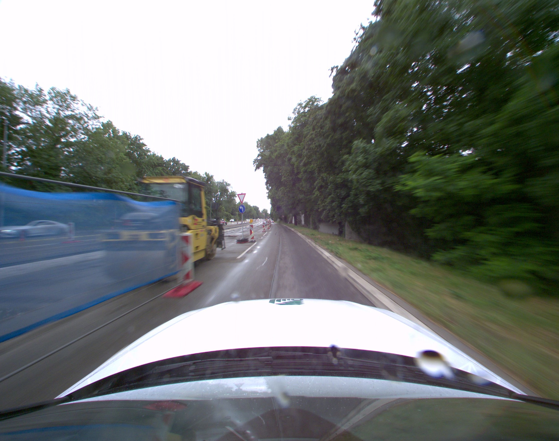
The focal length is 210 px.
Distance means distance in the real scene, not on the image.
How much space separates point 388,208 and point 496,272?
10.6 meters

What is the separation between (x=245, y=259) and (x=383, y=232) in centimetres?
1100

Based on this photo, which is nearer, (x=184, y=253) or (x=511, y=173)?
(x=184, y=253)

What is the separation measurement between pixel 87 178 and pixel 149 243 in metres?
35.2

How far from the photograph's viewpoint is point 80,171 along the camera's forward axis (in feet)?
89.0

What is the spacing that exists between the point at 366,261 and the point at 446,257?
2.33 metres

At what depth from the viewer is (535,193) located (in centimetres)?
403

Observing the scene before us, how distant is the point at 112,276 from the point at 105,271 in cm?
13

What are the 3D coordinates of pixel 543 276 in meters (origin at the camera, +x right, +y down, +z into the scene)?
(6.18, 1.35, 4.97)

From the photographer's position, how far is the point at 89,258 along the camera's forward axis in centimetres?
281

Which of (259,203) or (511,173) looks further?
(259,203)

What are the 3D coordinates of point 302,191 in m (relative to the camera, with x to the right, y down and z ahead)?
(3.40, -5.01, 37.54)

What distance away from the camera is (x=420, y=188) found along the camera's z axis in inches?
228

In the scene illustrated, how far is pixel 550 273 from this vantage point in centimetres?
447

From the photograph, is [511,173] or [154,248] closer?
[154,248]

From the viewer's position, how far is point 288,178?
38733 millimetres

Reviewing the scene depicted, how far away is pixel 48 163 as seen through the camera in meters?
21.8

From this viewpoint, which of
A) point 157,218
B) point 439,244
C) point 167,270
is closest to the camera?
point 157,218

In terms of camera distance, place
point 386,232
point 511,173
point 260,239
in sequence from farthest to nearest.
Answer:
point 260,239
point 386,232
point 511,173

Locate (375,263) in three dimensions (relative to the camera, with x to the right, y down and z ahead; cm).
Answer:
(285, 134, 645)

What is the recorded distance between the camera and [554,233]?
4.95 m

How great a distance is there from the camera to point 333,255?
8.02 metres

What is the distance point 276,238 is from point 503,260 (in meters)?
13.9
